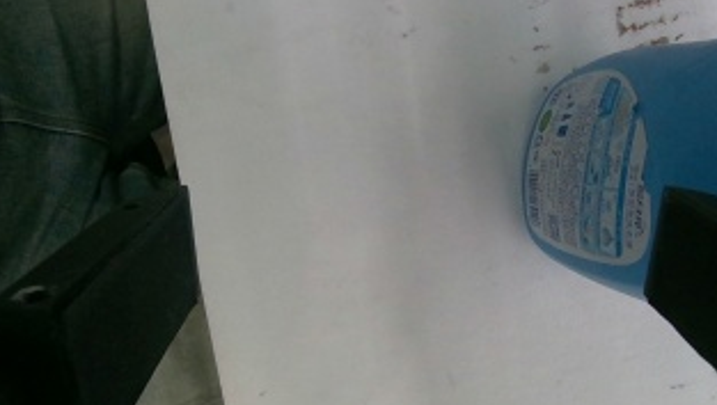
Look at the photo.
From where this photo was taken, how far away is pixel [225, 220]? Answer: That's 25.0 centimeters.
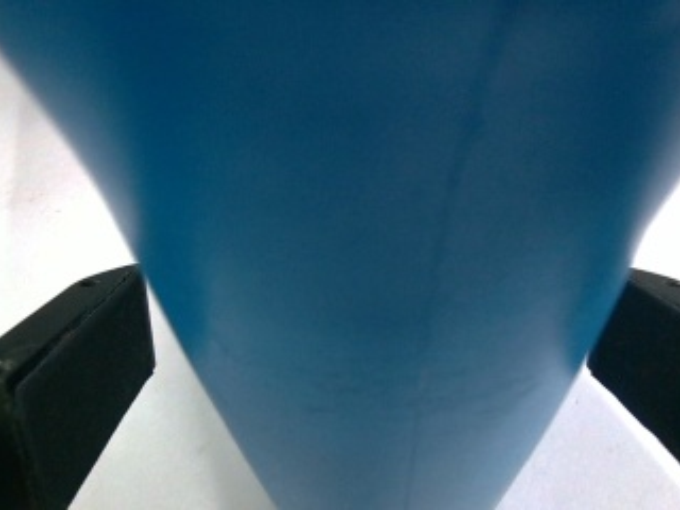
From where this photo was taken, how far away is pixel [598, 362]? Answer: That's 9.3 centimeters.
